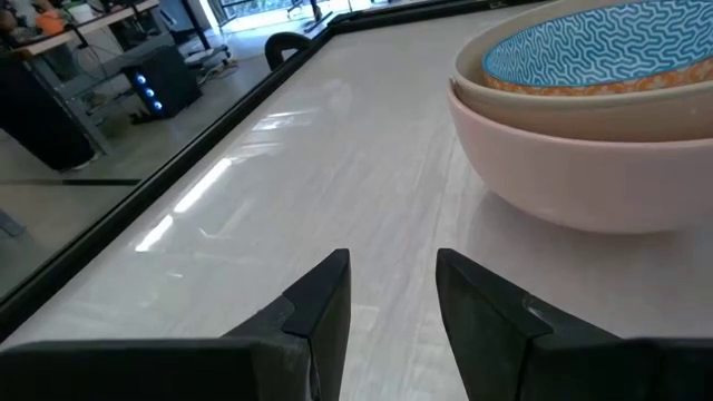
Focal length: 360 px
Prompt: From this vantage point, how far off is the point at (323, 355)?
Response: 6.7 cm or so.

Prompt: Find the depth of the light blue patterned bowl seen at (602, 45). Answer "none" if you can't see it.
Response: 23.3 cm from the camera.

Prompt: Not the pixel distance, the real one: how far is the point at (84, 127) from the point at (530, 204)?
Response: Roughly 312.5 cm.

